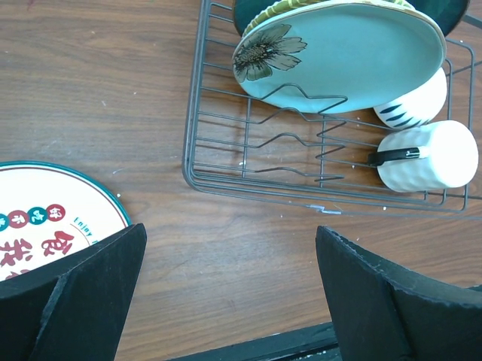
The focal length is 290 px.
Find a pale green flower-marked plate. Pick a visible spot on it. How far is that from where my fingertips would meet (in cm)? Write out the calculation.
Where the fingertips would meet: pixel (229, 231), depth ≈ 14.8 cm
Pale green flower-marked plate: pixel (365, 52), depth ≈ 26.9 cm
Forward = object depth − fingertip depth = 26.9 − 14.8 = 12.1 cm
Right of the fingertips ≈ 11.9 cm
Down from the fingertips ≈ -14.5 cm
Distance = √(forward² + right² + down²) = √(12.1² + 11.9² + (-14.5)²) = 22.3 cm
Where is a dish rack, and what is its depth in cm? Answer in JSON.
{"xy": [251, 150], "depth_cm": 37.6}
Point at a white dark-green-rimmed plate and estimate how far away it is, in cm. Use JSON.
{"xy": [57, 212], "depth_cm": 29.7}
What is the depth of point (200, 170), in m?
0.356
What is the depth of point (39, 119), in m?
0.300
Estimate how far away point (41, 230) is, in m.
0.293
